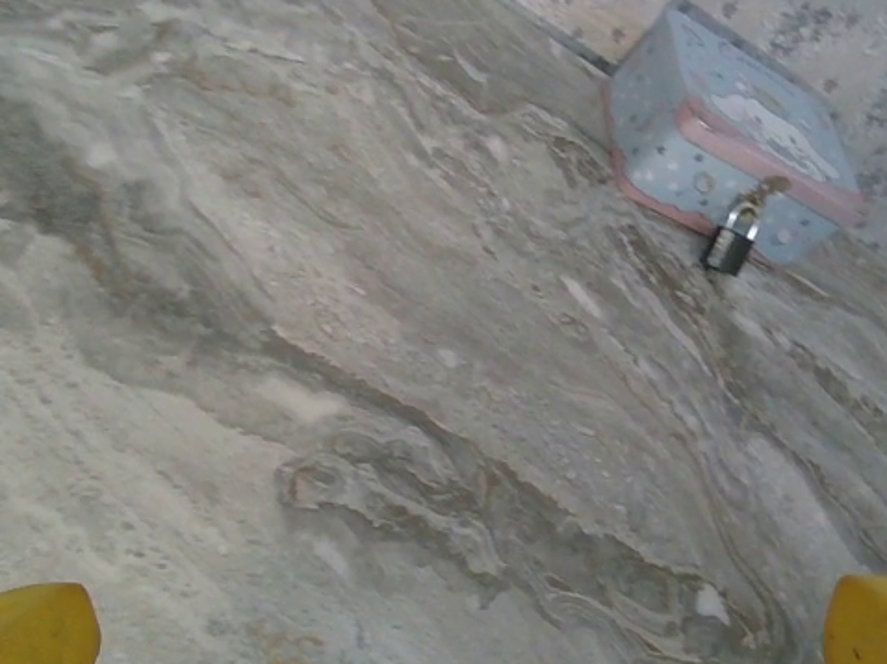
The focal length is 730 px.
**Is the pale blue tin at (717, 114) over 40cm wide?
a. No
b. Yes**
a.

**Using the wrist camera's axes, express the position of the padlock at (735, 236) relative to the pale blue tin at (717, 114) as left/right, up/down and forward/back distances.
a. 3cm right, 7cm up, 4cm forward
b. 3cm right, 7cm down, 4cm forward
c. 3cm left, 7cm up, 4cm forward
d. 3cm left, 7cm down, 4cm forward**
b.

